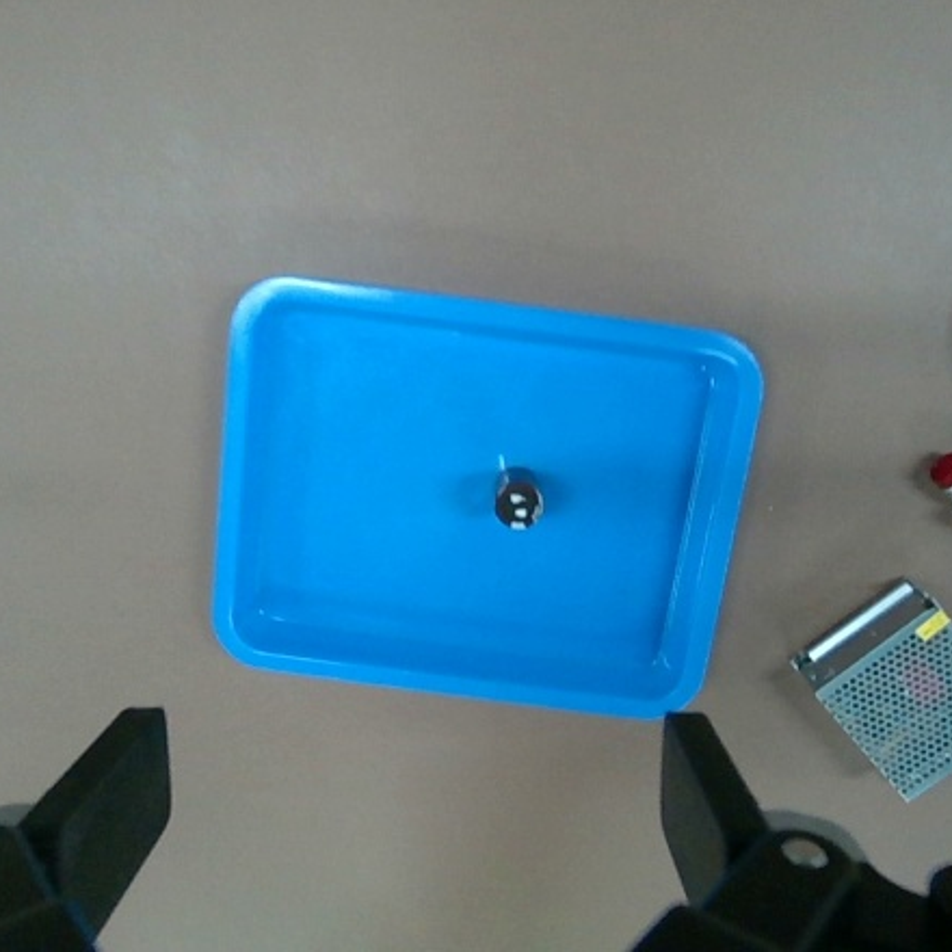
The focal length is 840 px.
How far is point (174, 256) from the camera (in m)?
0.54
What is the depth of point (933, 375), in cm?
54.9
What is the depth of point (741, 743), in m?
0.61
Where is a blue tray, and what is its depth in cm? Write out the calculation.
Location: (381, 405)
Opposite edges: (224, 467), (732, 531)
Size in pixels = √((732 − 224)² + (531 − 467)²) = 512 px
True size ≈ 33.1 cm
Distance = focal length × true size ÷ size in pixels = 840 × 33.1 ÷ 512 = 54.3 cm
